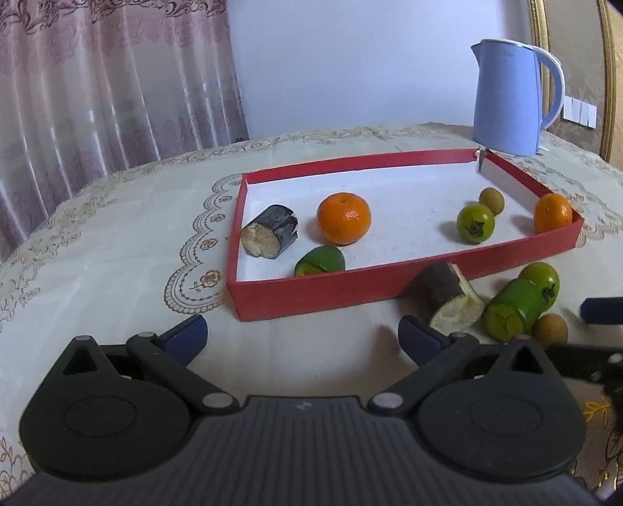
When the wrist drifts left in the image from above the green fruit near 474,222, is it going toward or away from the dark eggplant chunk near 271,231?
Answer:
toward
Which side of the dark eggplant chunk near 271,231 is the midpoint between the dark eggplant chunk near 271,231 and the green fruit near 474,222, left or right?
Answer:
right
Moving straight at a fixed speed, which of the green fruit near 474,222 or the blue kettle near 509,122 would take the camera more seconds to touch?
Answer:
the blue kettle
In a vertically flipped version of this photo, is the small yellow fruit near 490,197 on the left or right?
Answer:
right
